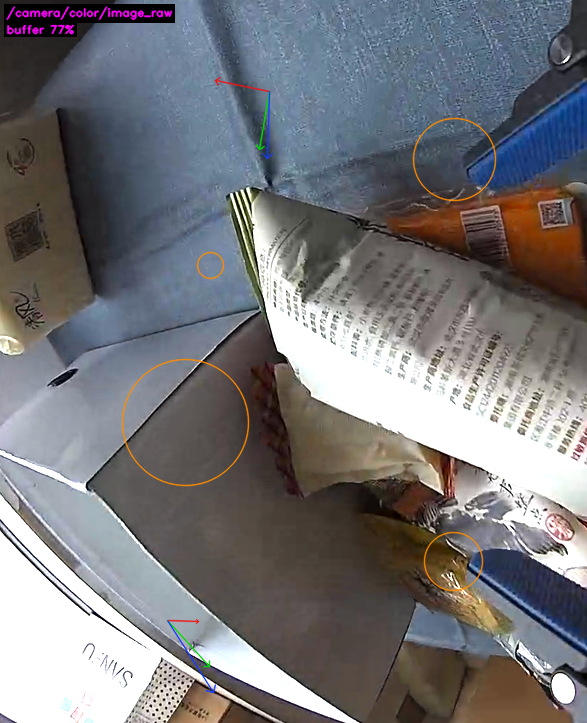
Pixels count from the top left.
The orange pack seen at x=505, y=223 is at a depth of 0.12 m.
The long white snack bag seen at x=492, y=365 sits 0.09 m from the camera.
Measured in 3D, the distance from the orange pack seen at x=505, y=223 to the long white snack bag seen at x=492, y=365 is 0.06 m.
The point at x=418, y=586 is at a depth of 0.23 m.
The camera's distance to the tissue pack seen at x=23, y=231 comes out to 0.21 m.
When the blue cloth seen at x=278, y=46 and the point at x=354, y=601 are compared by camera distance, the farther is the point at x=354, y=601.
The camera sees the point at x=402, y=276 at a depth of 0.11 m.
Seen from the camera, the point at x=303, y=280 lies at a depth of 0.12 m.
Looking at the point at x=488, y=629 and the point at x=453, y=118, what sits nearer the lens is the point at x=453, y=118.
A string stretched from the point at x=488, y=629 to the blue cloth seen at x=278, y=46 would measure 0.32 m.
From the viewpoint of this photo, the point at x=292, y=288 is 0.12 m away.
